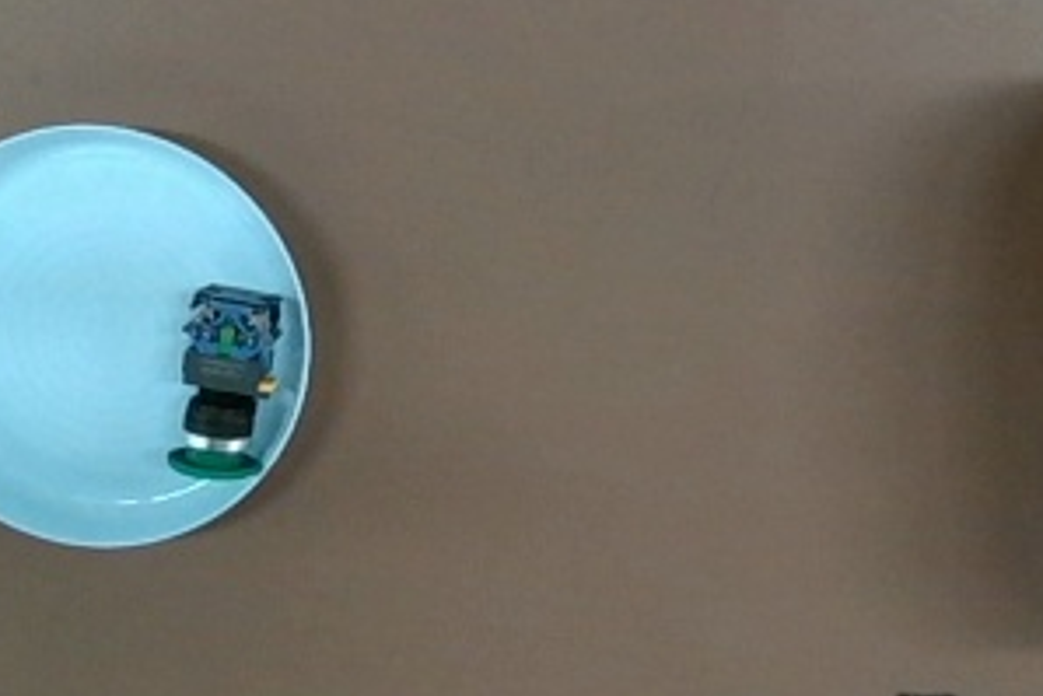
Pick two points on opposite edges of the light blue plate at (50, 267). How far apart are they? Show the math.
Actual span: about 18.3 cm
Edge pixels: (96, 127), (96, 547)
Span in pixels = 547 - 127 = 420 px
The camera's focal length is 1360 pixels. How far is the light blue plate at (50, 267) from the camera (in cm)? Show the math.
Depth = focal length * actual span / span in pixels = 1360 * 18.3 / 420 = 59.3 cm
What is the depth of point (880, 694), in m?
0.611
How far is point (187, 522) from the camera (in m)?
0.586
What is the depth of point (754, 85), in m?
0.577
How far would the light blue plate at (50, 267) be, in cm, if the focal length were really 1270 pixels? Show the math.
Depth = focal length * actual span / span in pixels = 1270 * 18.3 / 420 = 55.3 cm
